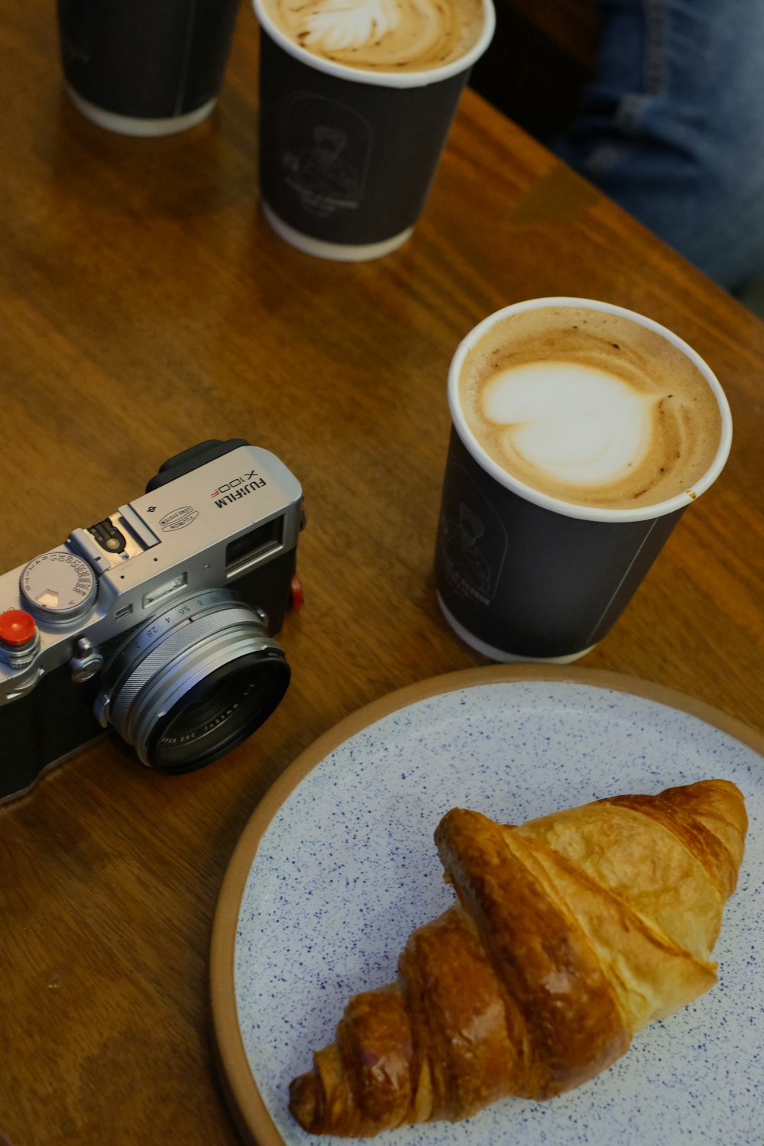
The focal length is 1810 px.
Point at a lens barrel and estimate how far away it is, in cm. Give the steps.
Location: (195, 681)
Edges: (126, 740), (263, 621)
Size in pixels = sqrt((263 - 126)^2 + (740 - 621)^2) = 181 px
Physical size ≈ 5.2 cm
Depth = focal length * physical size / size in pixels = 1810 * 5.2 / 181 = 52.0 cm
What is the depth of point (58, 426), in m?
0.614
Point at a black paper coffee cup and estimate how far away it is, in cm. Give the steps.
Location: (545, 539)
Edges: (490, 655), (645, 318)
Size in pixels = sqrt((645 - 490)^2 + (655 - 318)^2) = 371 px
Physical size ≈ 11.1 cm
Depth = focal length * physical size / size in pixels = 1810 * 11.1 / 371 = 54.2 cm
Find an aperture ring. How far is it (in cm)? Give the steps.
Location: (178, 650)
Edges: (111, 701), (247, 605)
Size in pixels = sqrt((247 - 111)^2 + (701 - 605)^2) = 166 px
Physical size ≈ 4.7 cm
Depth = focal length * physical size / size in pixels = 1810 * 4.7 / 166 = 51.2 cm
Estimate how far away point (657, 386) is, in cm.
55.5
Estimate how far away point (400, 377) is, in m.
0.658
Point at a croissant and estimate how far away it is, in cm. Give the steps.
Location: (534, 958)
Edges: (304, 1127), (743, 804)
Size in pixels = sqrt((743 - 304)^2 + (1127 - 804)^2) = 545 px
Physical size ≈ 14.4 cm
Depth = focal length * physical size / size in pixels = 1810 * 14.4 / 545 = 47.8 cm
